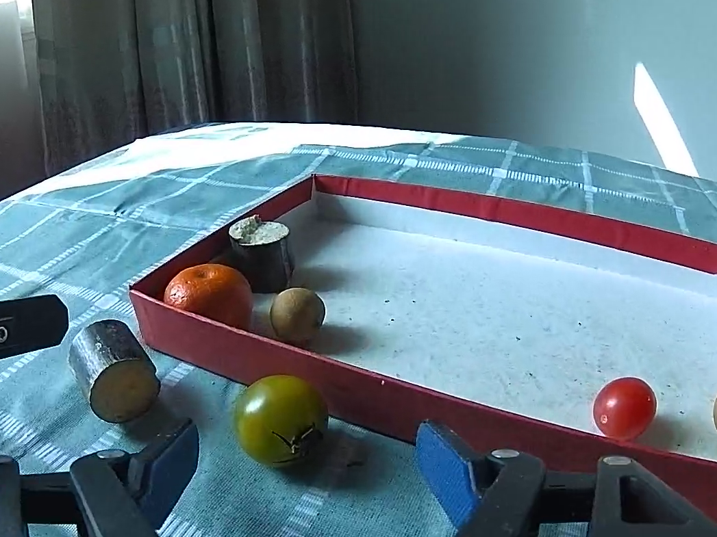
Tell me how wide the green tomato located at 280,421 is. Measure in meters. Approximately 0.034 m.
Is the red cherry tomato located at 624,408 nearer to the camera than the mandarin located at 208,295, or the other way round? The red cherry tomato is closer to the camera.
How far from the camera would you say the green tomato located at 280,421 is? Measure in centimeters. Maybe 17.1 cm.
